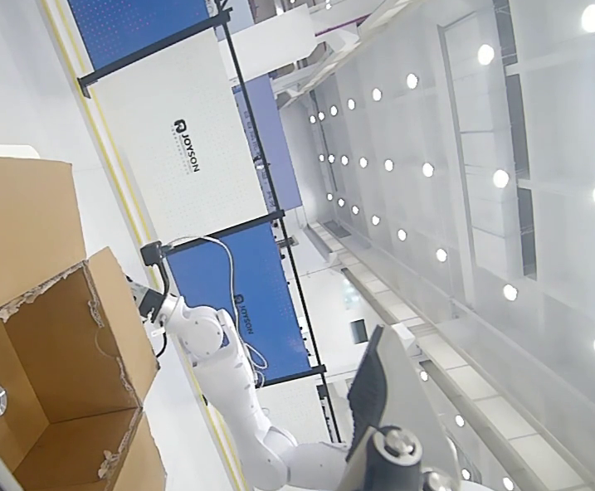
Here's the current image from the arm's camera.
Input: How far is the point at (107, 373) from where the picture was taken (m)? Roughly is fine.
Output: Its depth is about 0.49 metres.
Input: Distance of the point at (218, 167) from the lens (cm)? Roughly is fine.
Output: Around 304 centimetres.
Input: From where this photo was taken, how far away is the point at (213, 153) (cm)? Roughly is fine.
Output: Looks like 301 centimetres.
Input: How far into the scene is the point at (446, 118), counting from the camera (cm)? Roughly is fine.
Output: That's 664 centimetres.
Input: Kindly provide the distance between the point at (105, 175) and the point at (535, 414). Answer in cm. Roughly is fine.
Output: I get 619 centimetres.
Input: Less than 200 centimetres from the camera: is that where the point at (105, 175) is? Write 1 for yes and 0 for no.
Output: 0
